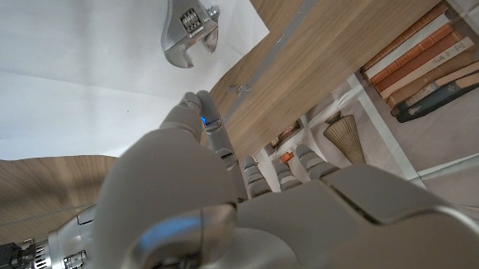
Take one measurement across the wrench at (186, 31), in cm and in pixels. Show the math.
Real size ≈ 5.0 cm
Endpoints: (163, 30), (217, 33)
Size in pixels = sqrt((217 - 163)^2 + (33 - 30)^2) = 54 px
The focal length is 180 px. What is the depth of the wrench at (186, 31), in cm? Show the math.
Distance = focal length * real size / size in pixels = 180 * 5.0 / 54 = 16.7 cm
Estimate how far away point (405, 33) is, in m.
0.341
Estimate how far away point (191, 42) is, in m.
0.177
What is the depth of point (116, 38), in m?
0.161
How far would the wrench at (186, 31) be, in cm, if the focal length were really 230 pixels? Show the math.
Distance = focal length * real size / size in pixels = 230 * 5.0 / 54 = 21.3 cm
